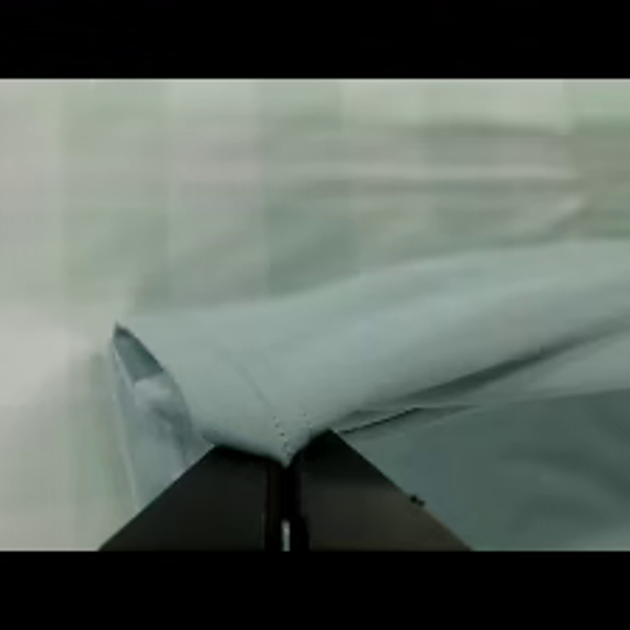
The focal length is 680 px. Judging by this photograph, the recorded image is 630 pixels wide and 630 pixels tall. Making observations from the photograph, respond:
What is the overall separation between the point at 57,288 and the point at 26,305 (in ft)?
0.04

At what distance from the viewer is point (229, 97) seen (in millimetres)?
286

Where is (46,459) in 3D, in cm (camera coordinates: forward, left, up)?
(24.2, 8.8, -4.8)

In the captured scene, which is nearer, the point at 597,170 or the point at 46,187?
the point at 46,187

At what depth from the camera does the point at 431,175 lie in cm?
30.6

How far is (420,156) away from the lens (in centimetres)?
30.6

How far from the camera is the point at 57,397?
246 mm

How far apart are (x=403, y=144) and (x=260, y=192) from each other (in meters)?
0.07

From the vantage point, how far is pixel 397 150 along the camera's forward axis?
0.996 ft

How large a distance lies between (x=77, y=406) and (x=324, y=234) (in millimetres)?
121

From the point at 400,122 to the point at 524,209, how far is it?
71 millimetres

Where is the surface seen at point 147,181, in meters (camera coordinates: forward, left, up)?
(0.270, 0.058, 0.058)

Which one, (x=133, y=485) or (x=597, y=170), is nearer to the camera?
(x=133, y=485)

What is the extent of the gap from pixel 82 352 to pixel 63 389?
15 millimetres

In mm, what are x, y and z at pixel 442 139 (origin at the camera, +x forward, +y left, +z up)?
(311, -69, 86)

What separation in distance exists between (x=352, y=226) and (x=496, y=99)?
0.336 ft

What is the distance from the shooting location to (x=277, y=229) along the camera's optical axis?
0.922 ft

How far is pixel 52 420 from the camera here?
0.802ft

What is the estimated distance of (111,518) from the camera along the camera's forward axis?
0.804 feet

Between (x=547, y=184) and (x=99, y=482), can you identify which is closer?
(x=99, y=482)

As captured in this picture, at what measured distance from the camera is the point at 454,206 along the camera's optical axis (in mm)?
306
